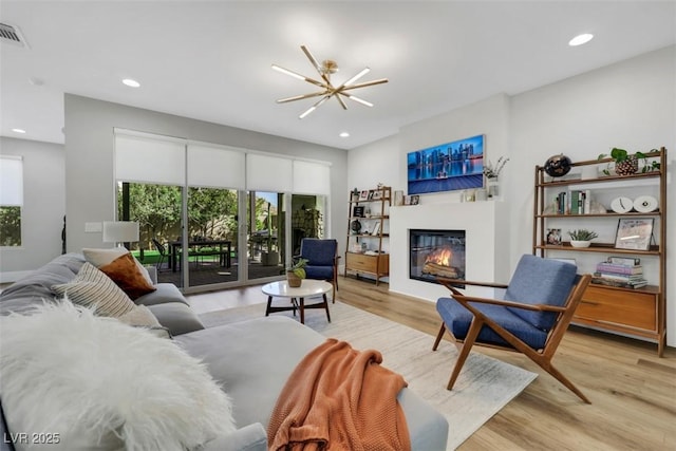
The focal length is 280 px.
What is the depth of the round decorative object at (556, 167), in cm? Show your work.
Endpoints: (543, 166), (572, 166)
Actual size ~ 32.2 cm
Size in the image = 572 - 543 = 29 px
Depth = focal length * actual size / size in the image = 280 * 32.2 / 29 = 310.9 cm
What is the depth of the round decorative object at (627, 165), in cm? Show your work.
Endpoints: (614, 165), (638, 165)
Actual size ~ 21.9 cm
Size in the image = 638 - 614 = 24 px
Depth = focal length * actual size / size in the image = 280 * 21.9 / 24 = 255.5 cm
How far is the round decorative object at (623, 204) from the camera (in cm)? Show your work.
Endpoints: (610, 205), (633, 205)
Actual size ~ 22.7 cm
Size in the image = 633 - 610 = 23 px
Depth = focal length * actual size / size in the image = 280 * 22.7 / 23 = 276.3 cm
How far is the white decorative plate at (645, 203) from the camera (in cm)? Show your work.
Endpoints: (633, 205), (658, 205)
Actual size ~ 24.0 cm
Size in the image = 658 - 633 = 25 px
Depth = focal length * actual size / size in the image = 280 * 24.0 / 25 = 268.8 cm
